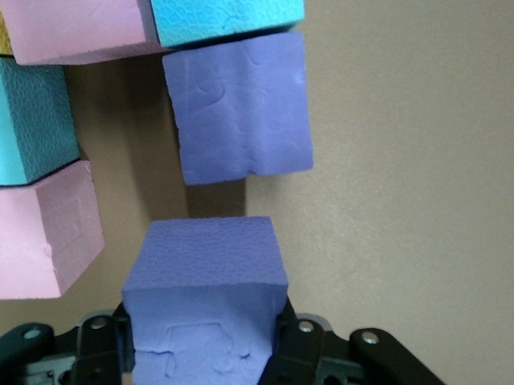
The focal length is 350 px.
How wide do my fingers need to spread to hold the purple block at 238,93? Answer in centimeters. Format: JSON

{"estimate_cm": 5.7}

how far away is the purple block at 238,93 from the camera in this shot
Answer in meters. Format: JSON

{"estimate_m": 0.147}

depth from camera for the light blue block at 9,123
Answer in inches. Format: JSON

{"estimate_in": 6.0}

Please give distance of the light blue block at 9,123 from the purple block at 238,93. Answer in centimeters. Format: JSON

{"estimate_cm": 10.4}

